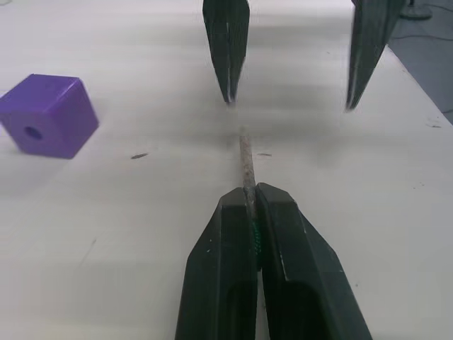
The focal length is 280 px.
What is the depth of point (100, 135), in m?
0.152
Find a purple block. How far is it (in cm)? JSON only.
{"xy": [47, 116], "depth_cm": 12.1}
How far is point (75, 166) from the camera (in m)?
0.135
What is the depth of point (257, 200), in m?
0.088
